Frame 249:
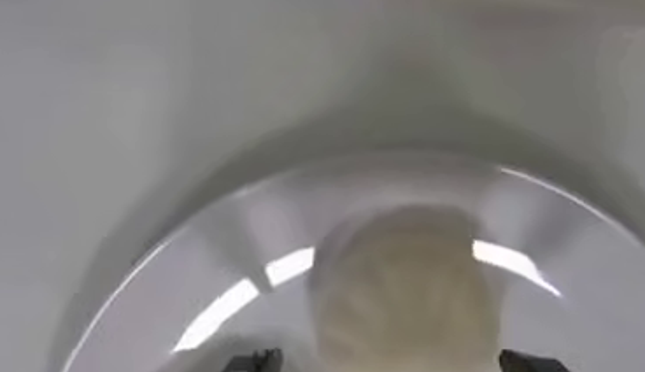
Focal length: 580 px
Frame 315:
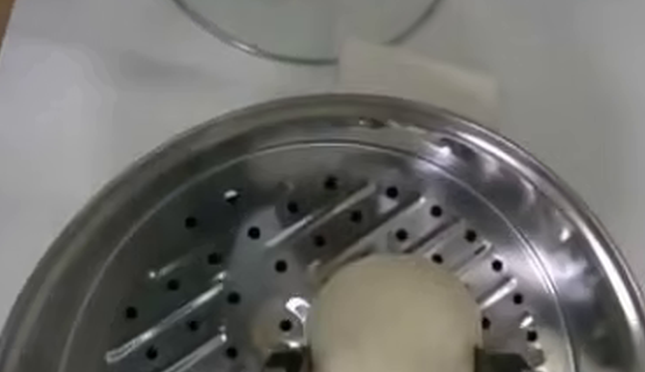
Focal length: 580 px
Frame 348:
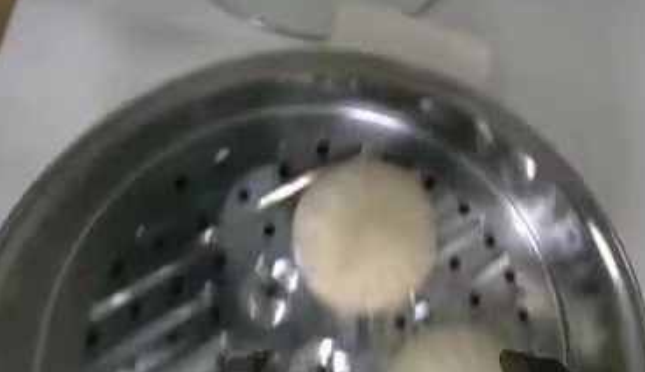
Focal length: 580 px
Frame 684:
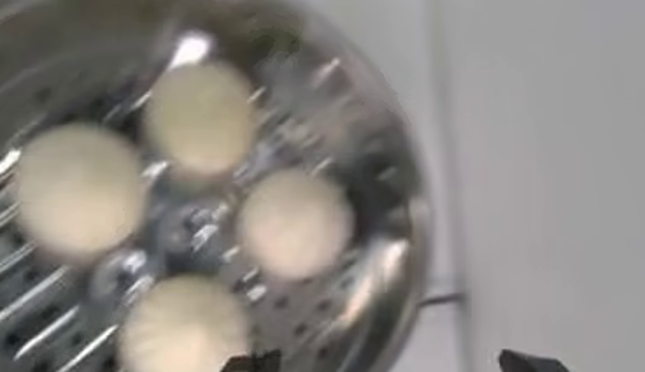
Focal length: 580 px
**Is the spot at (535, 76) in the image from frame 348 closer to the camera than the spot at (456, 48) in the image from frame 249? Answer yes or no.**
No.

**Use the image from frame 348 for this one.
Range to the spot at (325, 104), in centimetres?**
30.7 centimetres.

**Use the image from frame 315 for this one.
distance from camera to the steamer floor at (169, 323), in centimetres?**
30.0 centimetres.

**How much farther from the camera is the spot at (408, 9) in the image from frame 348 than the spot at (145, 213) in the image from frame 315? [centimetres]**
21.3 centimetres.

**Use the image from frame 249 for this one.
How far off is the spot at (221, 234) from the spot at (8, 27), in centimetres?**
13.3 centimetres.

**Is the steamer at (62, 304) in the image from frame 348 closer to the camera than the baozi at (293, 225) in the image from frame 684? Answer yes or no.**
Yes.

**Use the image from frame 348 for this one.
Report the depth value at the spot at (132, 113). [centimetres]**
24.6 centimetres.

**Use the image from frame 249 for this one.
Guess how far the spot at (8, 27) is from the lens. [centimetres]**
26.9 centimetres.

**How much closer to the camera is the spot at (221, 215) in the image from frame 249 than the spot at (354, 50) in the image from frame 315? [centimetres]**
4.3 centimetres.

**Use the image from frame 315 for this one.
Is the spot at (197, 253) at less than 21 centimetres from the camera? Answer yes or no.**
No.

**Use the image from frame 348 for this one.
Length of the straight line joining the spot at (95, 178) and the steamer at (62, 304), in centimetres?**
7.0 centimetres.

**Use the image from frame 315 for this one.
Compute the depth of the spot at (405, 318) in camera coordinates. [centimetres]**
22.5 centimetres.

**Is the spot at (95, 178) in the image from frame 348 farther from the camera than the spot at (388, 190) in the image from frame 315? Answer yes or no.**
No.

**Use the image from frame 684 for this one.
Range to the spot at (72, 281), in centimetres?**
35.8 centimetres.

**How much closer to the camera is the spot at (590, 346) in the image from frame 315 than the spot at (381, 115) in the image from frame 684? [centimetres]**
11.8 centimetres.

